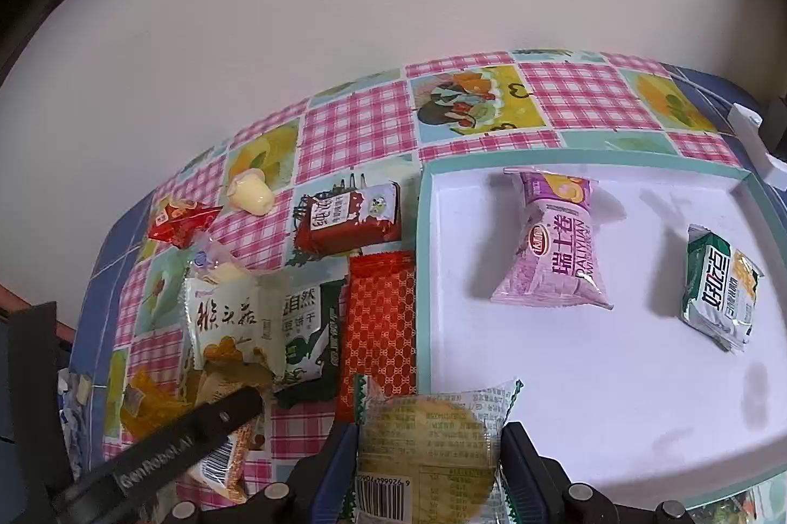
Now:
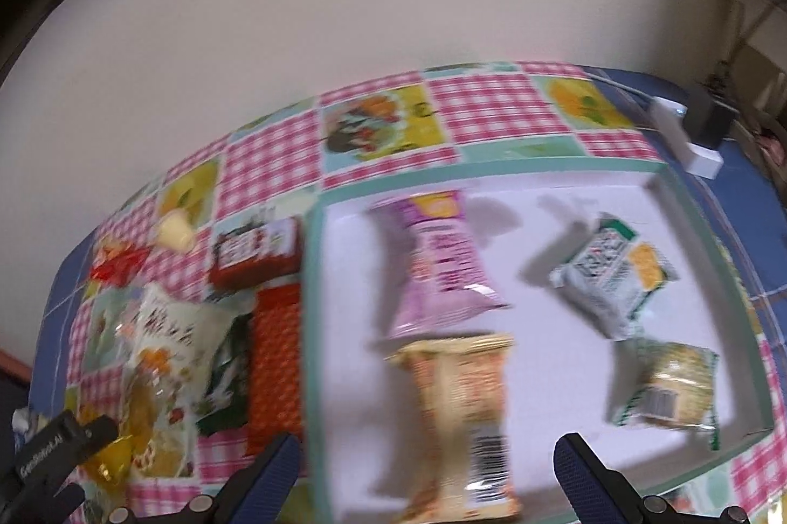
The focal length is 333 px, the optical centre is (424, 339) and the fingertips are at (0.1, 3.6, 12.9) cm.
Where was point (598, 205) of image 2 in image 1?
[691, 206]
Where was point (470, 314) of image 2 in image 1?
[572, 302]
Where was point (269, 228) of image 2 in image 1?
[365, 192]
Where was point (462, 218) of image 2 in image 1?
[583, 204]
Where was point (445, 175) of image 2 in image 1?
[553, 157]
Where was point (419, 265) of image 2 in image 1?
[538, 239]
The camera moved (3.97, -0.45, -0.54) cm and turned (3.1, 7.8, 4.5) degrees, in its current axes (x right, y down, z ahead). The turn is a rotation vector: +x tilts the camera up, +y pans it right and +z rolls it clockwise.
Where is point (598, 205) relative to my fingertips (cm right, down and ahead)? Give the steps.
In image 1: (691, 206)
Lens distortion: too large to triangulate
Depth ≈ 22.0 cm
Right of the camera ≈ 13.6 cm
Down from the camera ≈ -10.5 cm
From the fingertips = (right, down, depth) - fingertips = (13.6, -10.5, 22.0) - (0.1, 3.6, 12.9) = (13.5, -14.1, 9.1) cm
Between the fingers? no
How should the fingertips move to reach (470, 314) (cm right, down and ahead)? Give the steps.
In image 1: (572, 302)
Lens distortion: too large to triangulate
Depth ≈ 17.6 cm
Right of the camera = (x - centre x) * depth / focal length = (470 - 424) * 17.6 / 333 = 2.4 cm
Down from the camera = (y - centre y) * depth / focal length = (314 - 339) * 17.6 / 333 = -1.3 cm
From the fingertips = (right, down, depth) - fingertips = (2.4, -1.3, 17.6) - (0.1, 3.6, 12.9) = (2.3, -4.9, 4.7) cm
Between the fingers? no
